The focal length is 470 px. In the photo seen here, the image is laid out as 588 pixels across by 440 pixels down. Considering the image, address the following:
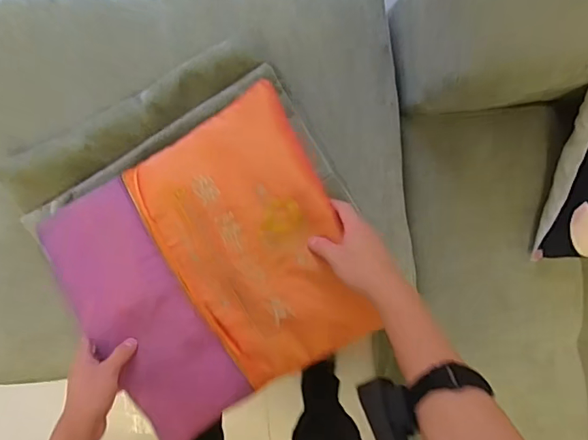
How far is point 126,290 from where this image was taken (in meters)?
0.568

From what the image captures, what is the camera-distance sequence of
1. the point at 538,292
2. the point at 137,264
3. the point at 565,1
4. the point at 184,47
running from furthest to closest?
the point at 538,292
the point at 184,47
the point at 565,1
the point at 137,264

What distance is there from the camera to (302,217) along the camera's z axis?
57.9 cm

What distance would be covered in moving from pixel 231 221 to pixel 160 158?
0.422 ft

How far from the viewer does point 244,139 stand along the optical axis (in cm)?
59.5

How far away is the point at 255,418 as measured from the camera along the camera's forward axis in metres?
1.218

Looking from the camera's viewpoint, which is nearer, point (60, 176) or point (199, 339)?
point (199, 339)

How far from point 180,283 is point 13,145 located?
371 millimetres

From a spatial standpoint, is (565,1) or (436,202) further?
(436,202)

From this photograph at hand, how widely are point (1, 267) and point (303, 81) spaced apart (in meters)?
0.581

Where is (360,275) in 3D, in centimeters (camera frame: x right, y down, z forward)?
(6.9, 5.9, 49.2)

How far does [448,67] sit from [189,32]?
41.8 cm

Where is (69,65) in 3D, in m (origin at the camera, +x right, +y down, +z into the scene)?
(-0.369, -0.253, 0.766)

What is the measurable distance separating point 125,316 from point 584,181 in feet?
2.407

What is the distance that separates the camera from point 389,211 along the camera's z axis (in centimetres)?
83.1

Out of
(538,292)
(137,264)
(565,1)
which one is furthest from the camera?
(538,292)

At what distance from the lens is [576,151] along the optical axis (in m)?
0.792

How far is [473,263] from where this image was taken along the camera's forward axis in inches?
36.59

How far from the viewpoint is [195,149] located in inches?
23.67

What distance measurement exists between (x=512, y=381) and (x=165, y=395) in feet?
2.247

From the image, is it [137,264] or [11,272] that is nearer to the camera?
[137,264]

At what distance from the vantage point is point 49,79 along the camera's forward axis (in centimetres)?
76.0

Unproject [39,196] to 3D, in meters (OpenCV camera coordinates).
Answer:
(-0.382, -0.036, 0.689)
